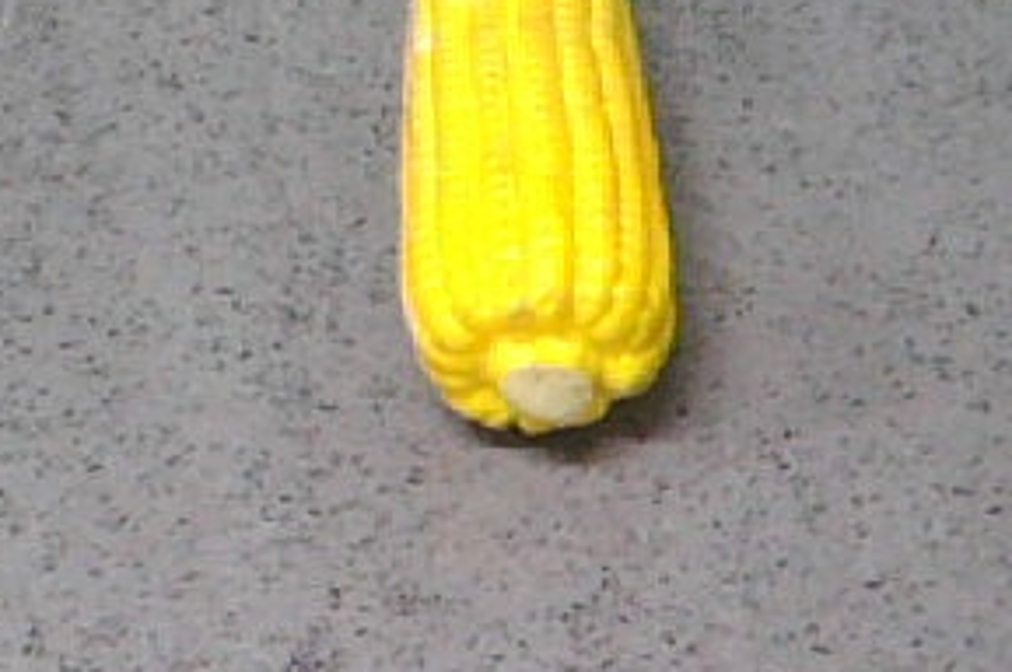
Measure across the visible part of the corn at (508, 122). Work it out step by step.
Real size ≈ 4.8 cm
Endpoints: (404, 122), (649, 122)
Size in the image = 649 - 404 = 245 px
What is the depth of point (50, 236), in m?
0.373
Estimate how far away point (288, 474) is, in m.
0.334
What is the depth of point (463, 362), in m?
0.314
